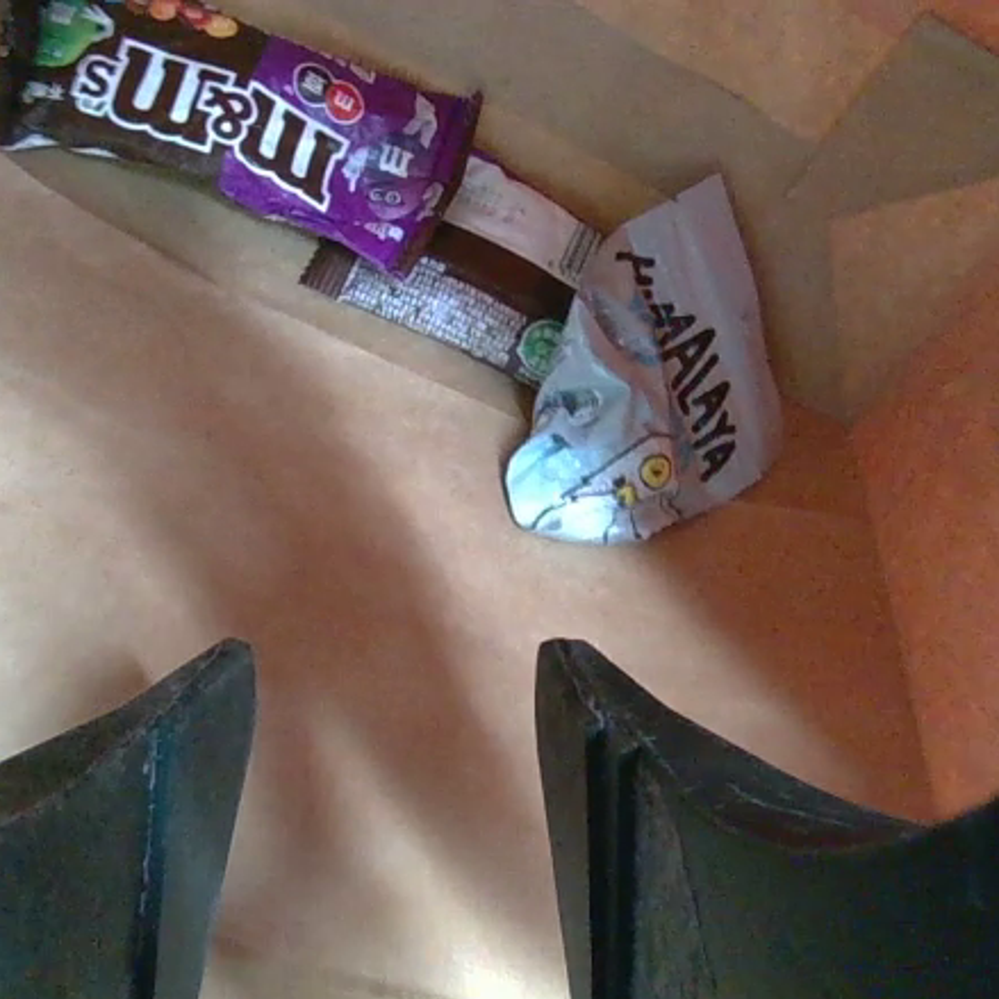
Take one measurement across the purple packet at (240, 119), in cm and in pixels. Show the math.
Physical size ~ 12.8 cm
Edge pixels: (3, 42), (455, 189)
Size in the image = sqrt((455 - 3)**2 + (189 - 42)**2) = 475 px
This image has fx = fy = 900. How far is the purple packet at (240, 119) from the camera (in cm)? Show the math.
Depth = focal length * physical size / size in the image = 900 * 12.8 / 475 = 24.3 cm
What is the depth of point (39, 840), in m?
0.069
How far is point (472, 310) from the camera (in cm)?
25.9
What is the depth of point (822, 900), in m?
0.049
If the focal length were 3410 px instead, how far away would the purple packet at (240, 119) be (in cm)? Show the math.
Depth = focal length * physical size / size in the image = 3410 * 12.8 / 475 = 91.9 cm
